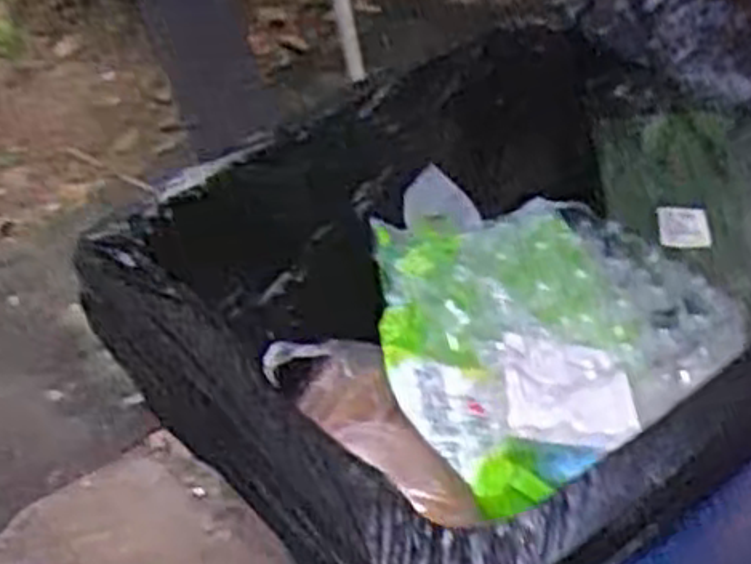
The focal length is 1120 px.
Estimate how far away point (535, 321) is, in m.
0.859
